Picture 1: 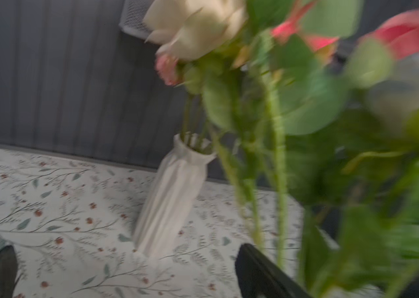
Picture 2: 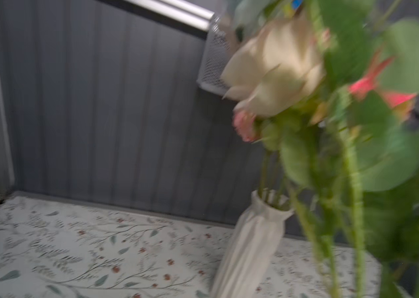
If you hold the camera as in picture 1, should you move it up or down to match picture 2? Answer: up
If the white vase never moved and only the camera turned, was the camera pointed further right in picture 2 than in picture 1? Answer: no
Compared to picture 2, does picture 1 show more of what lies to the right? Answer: yes
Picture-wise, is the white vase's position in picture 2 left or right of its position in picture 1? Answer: right
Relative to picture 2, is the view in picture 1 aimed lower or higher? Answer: lower
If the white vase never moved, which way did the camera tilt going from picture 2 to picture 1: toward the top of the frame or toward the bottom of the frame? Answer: toward the bottom of the frame
